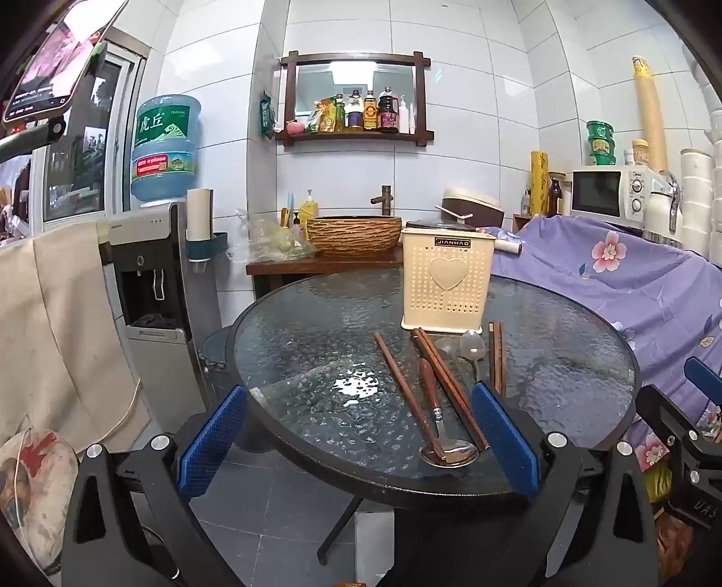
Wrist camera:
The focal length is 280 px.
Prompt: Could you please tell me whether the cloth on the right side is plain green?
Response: No, it's purple with flowers.

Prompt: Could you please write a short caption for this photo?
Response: Chopsticks and spoons lie beside a cream holder on a round glass table.

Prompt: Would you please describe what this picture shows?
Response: A gripper's view of a tiled room shows a round glass table with utensils and a cream basket-like holder, with a water dispenser to the left and a microwave to the right.

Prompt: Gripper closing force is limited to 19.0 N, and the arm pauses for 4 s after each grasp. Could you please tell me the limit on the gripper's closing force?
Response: 19.0 N

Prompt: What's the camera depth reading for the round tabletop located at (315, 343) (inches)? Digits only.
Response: 15.7

